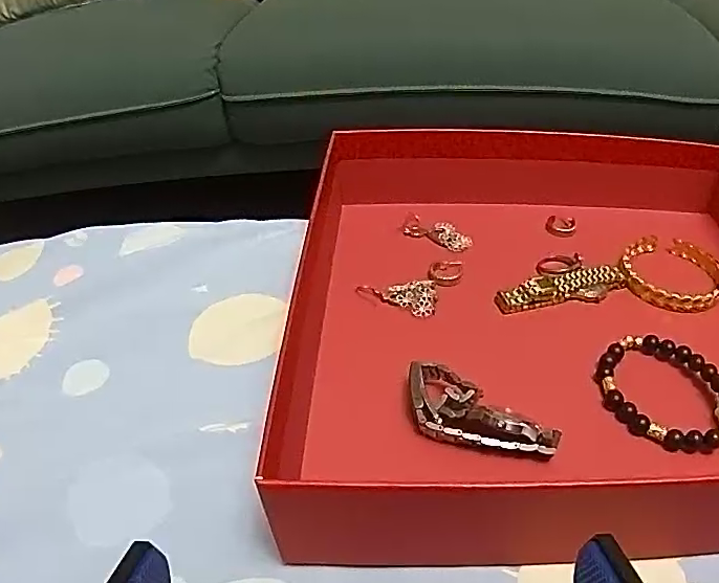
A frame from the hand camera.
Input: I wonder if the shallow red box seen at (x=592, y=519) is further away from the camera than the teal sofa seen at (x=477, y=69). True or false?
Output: false
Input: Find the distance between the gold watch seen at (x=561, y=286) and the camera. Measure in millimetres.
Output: Its depth is about 309 mm.
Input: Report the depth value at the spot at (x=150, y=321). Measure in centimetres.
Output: I'd estimate 31.6 cm.
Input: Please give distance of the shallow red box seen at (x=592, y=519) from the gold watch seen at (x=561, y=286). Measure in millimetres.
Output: About 152 mm, straight-line.
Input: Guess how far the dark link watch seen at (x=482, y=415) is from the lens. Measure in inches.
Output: Close to 9.3 in.
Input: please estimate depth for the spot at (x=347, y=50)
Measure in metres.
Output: 0.808 m, roughly.
